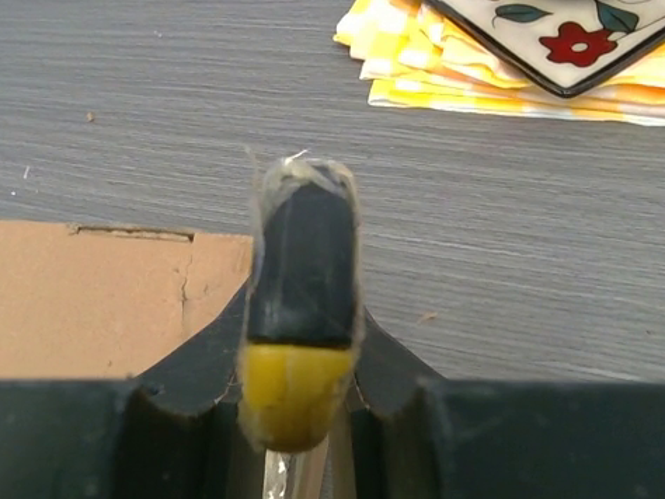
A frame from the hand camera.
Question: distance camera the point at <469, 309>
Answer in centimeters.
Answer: 26.2 centimeters

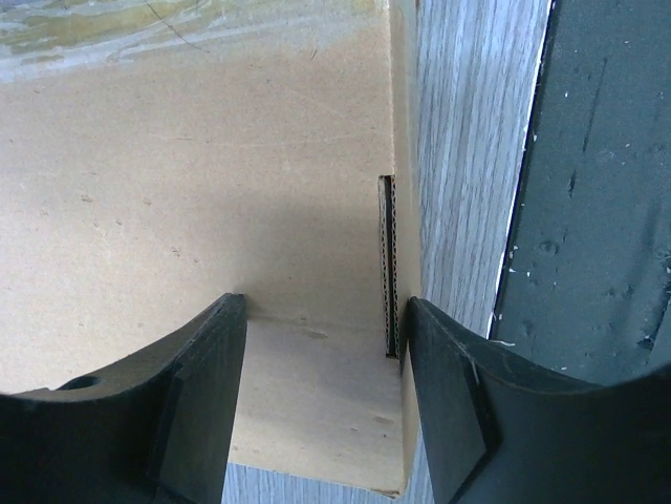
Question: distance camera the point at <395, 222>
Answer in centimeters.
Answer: 12.0 centimeters

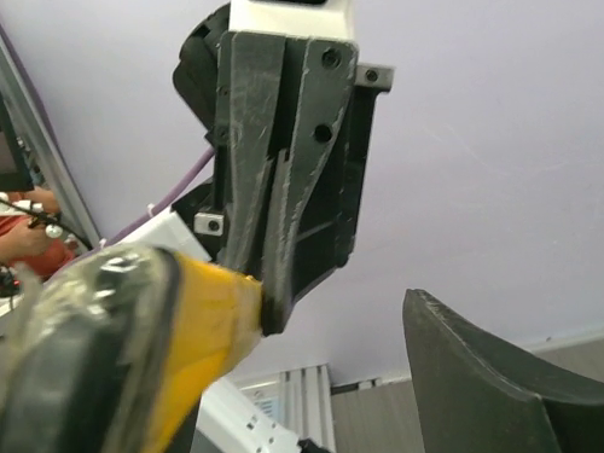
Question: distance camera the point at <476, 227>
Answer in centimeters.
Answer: 75.1 centimeters

